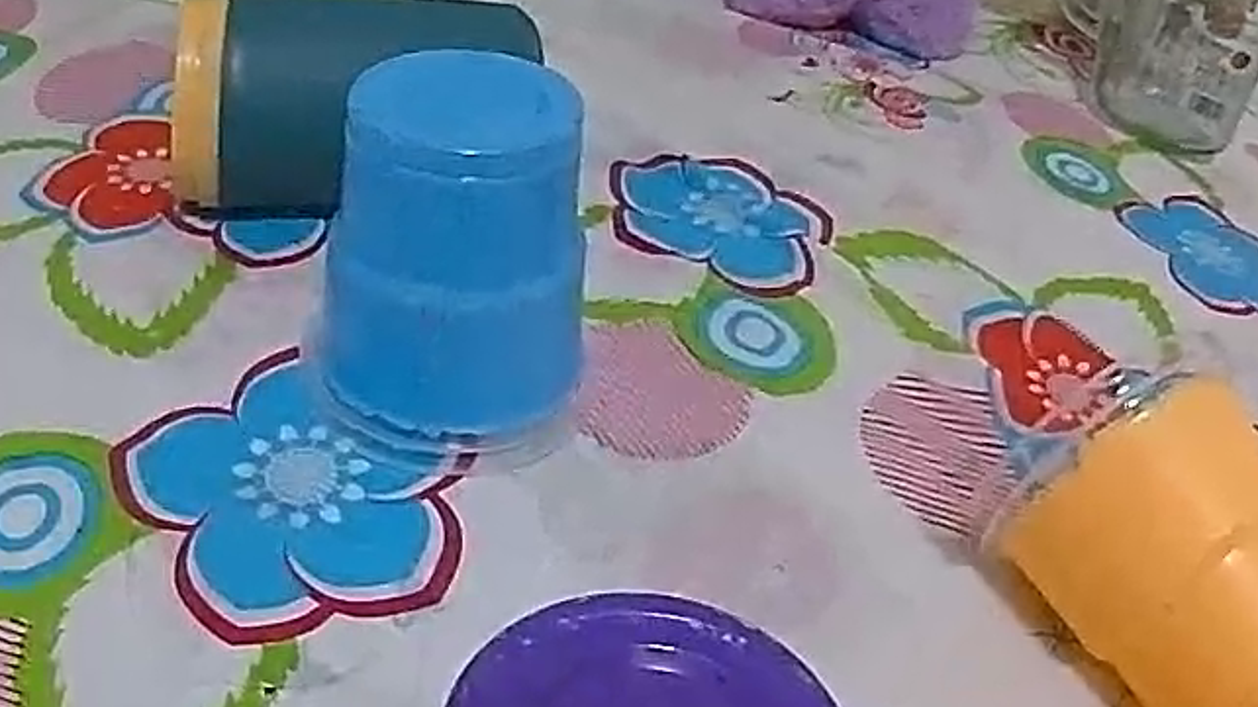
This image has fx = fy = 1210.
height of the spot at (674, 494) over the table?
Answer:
About 0 mm.
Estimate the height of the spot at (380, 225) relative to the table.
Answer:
About 58 mm.
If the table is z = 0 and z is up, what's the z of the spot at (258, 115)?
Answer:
About 40 mm.
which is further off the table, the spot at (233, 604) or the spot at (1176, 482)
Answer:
The spot at (1176, 482).
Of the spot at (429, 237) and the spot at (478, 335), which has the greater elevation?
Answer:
The spot at (429, 237).
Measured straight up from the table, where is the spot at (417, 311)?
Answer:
About 41 mm.
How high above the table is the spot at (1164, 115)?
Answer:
About 18 mm.
